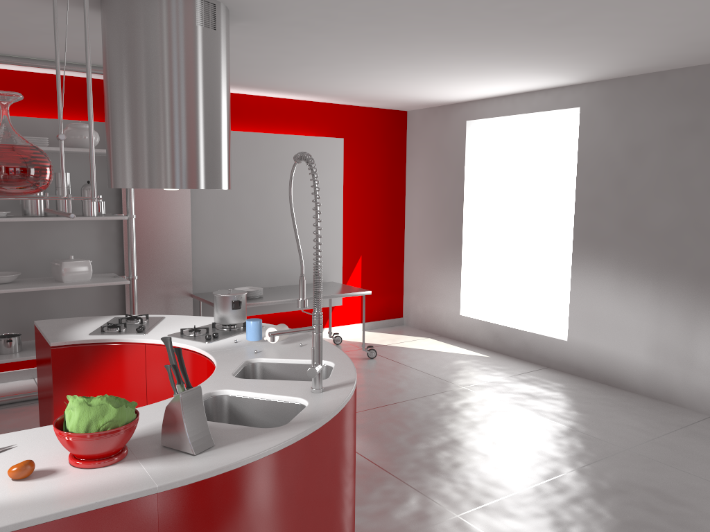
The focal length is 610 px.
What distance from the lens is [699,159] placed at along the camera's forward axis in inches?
180

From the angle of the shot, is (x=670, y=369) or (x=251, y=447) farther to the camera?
(x=670, y=369)

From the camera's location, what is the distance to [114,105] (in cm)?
305

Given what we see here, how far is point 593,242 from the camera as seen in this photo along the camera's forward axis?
536cm

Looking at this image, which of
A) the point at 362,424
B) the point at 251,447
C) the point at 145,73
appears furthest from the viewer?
the point at 362,424

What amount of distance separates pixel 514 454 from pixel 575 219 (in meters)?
2.46

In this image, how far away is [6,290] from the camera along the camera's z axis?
14.4 feet

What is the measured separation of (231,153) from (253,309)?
1547mm

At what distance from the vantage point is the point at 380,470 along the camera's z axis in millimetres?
3655

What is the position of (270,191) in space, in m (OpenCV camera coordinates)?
(-0.84, -0.74, 6.10)

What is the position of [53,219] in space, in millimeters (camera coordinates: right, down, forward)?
(-2214, -343, 4509)

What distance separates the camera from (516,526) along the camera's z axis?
10.0 ft

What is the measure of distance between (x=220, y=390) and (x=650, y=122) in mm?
4124

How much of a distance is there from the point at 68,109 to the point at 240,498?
15.0 ft

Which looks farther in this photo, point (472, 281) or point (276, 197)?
point (472, 281)

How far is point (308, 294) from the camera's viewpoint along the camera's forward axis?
577 cm

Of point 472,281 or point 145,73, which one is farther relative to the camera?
point 472,281

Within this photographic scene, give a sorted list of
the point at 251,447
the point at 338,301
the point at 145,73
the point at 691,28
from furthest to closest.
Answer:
the point at 338,301
the point at 691,28
the point at 145,73
the point at 251,447

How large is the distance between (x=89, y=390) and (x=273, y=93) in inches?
149

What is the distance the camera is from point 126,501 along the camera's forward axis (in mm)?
1568

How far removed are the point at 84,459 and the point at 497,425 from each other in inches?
128

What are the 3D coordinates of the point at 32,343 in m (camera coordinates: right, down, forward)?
(-2.56, 0.62, 4.89)

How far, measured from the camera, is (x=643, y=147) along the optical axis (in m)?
4.93
